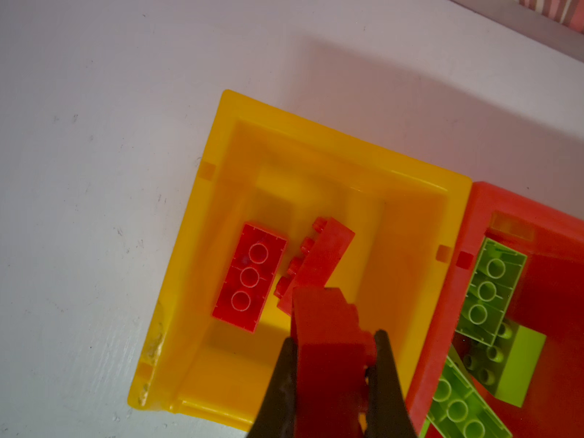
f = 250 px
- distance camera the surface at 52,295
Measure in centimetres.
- ~19.7 cm
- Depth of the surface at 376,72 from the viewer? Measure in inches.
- ~7.2 in
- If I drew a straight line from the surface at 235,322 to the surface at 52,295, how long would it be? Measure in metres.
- ~0.149 m
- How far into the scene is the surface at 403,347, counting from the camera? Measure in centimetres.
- ~11.3 cm
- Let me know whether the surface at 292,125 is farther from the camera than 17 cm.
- no
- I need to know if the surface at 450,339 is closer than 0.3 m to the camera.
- yes
